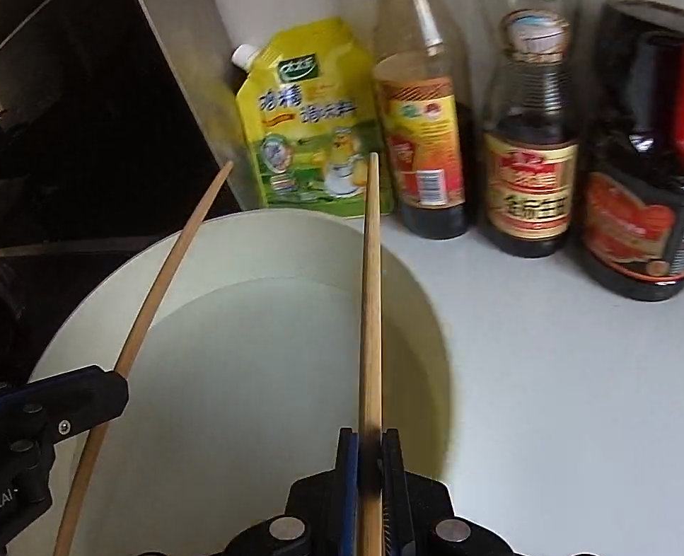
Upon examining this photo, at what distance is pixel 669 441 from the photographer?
0.19m

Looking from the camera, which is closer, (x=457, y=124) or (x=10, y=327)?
(x=457, y=124)

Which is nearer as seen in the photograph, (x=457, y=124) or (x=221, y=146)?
(x=457, y=124)

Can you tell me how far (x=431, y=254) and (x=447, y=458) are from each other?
0.21 m

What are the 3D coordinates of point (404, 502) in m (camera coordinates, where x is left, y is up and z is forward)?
(-0.012, -0.044, 0.077)

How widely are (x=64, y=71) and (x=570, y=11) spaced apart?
15.31 inches

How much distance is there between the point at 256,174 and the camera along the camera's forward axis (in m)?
0.40

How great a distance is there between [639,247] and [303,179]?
0.27 m

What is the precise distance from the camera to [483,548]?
0.06 meters

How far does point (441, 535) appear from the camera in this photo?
6.6 centimetres

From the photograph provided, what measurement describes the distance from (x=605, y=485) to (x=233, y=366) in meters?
0.24

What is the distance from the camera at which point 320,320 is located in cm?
28.3

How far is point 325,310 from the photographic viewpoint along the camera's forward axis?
0.942ft

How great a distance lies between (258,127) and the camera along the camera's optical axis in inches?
14.64

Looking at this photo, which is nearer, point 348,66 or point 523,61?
point 523,61

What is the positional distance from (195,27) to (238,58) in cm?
5.0

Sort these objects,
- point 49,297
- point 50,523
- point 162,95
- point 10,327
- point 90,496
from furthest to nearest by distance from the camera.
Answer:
point 49,297 → point 10,327 → point 162,95 → point 90,496 → point 50,523

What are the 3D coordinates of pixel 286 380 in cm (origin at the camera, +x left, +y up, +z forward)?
(3.4, -6.2, 25.8)

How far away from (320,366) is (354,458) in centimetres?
16.2

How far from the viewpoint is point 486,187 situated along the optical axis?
0.30 m

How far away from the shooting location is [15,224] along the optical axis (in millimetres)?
557

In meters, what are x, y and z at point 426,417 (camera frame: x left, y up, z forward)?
(-0.045, -0.073, 0.218)

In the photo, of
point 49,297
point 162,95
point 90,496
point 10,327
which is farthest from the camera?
point 49,297
